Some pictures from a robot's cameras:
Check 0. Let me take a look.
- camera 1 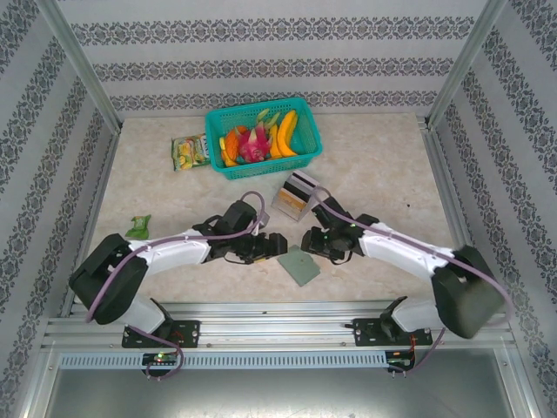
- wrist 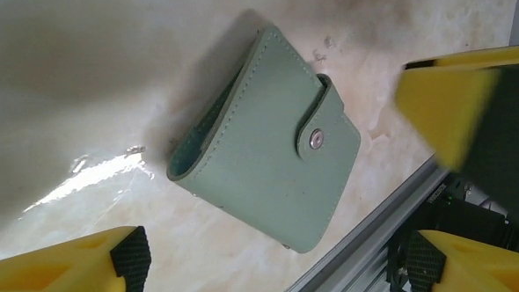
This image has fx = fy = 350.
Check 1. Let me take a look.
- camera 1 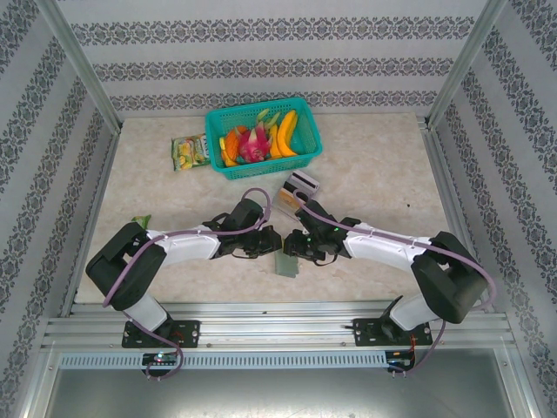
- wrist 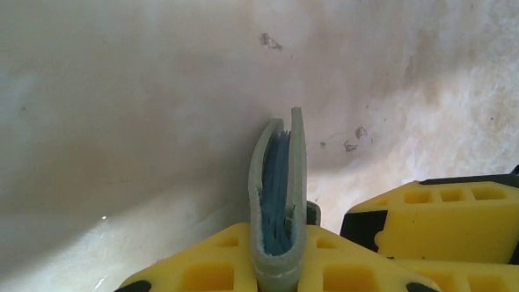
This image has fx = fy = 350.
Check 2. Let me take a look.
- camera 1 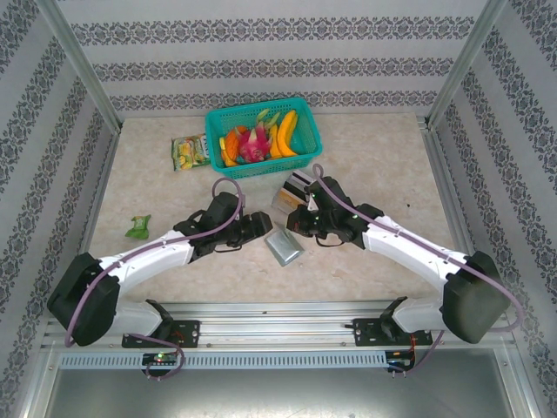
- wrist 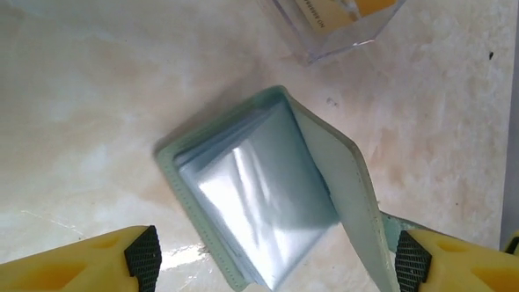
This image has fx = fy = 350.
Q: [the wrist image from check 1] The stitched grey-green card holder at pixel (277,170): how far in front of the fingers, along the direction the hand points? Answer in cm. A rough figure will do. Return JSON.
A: {"answer_cm": 1}
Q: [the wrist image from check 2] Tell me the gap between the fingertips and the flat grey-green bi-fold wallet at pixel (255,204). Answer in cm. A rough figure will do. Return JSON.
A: {"answer_cm": 8}
